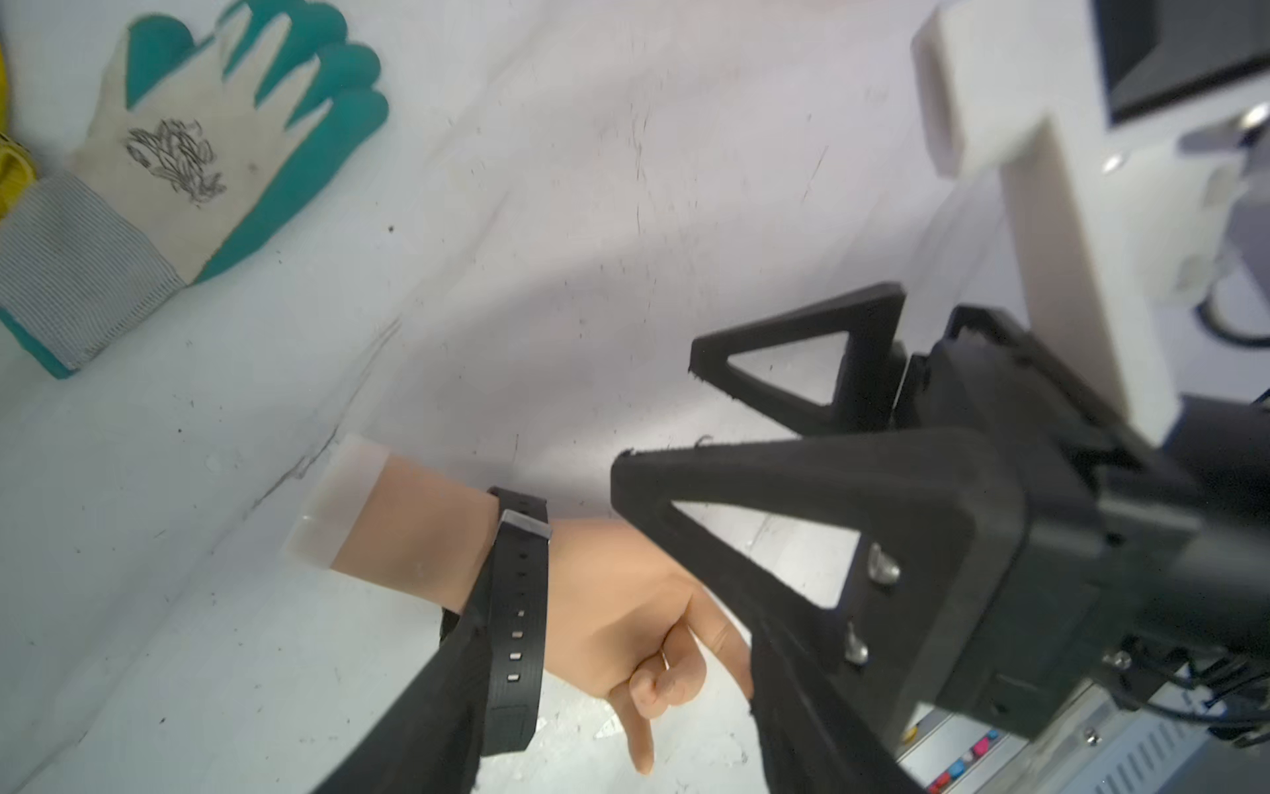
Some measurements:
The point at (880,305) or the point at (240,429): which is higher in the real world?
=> Of the point at (880,305) and the point at (240,429), the point at (880,305) is higher.
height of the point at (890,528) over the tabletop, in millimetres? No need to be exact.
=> Measured up from the tabletop, the point at (890,528) is at 193 mm.
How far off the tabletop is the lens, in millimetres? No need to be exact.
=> The lens's height over the tabletop is 264 mm.
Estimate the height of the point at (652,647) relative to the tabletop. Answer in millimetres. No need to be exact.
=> Measured up from the tabletop, the point at (652,647) is at 29 mm.
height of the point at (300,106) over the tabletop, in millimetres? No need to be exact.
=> Relative to the tabletop, the height of the point at (300,106) is 23 mm.
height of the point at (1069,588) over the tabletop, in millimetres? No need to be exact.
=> The point at (1069,588) is 202 mm above the tabletop.
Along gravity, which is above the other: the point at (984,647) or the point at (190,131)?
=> The one that's higher is the point at (984,647).
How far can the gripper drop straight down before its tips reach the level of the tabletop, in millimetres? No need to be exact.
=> To bring its tips level with the tabletop, the hand must descend 163 mm.
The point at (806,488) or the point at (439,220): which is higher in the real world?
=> Of the point at (806,488) and the point at (439,220), the point at (806,488) is higher.
